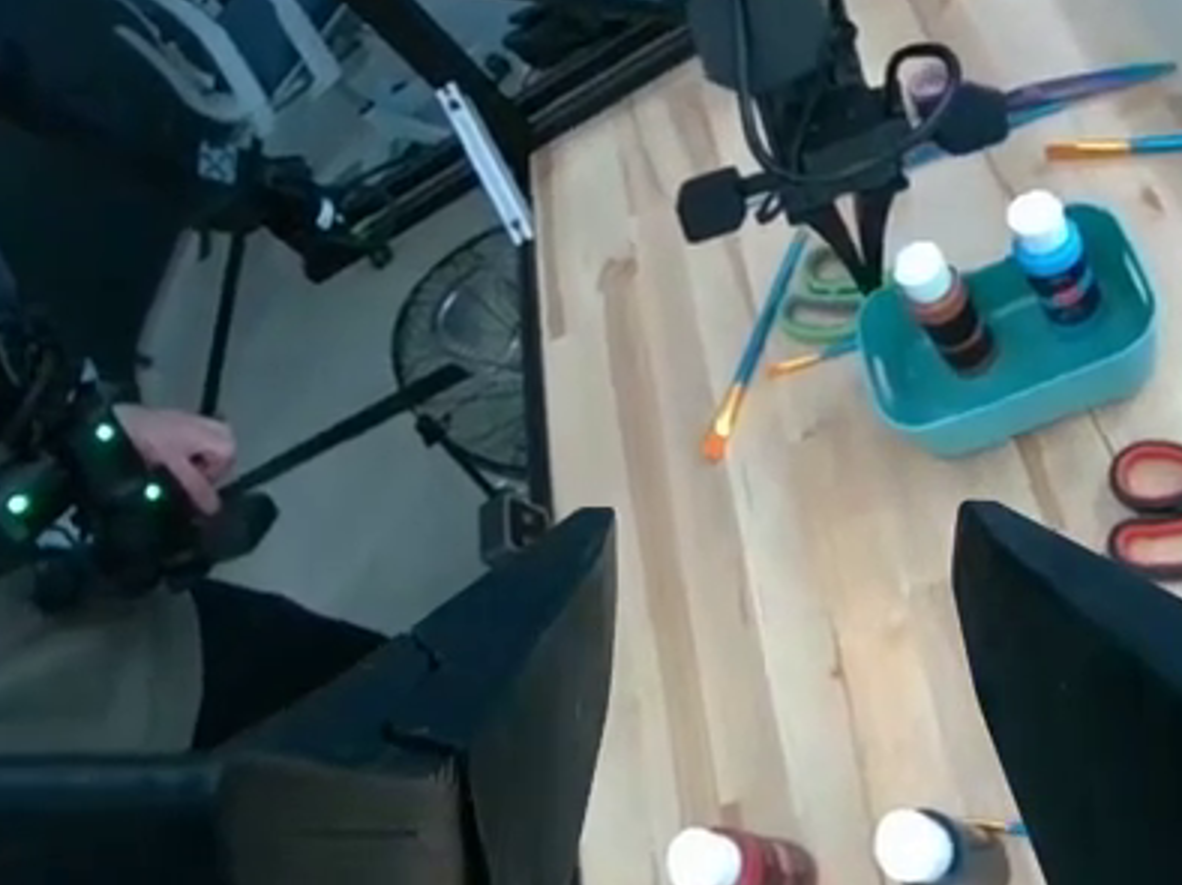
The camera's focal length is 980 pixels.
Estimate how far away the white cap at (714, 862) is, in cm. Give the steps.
Physical span ≈ 3.3 cm
Opposite edges: (667, 862), (742, 862)
Span in pixels = 742 - 667 = 75 px
Distance = focal length × physical span / span in pixels = 980 × 3.3 / 75 = 43.1 cm
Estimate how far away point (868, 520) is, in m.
0.577
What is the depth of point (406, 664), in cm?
6.8
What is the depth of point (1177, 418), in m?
0.514
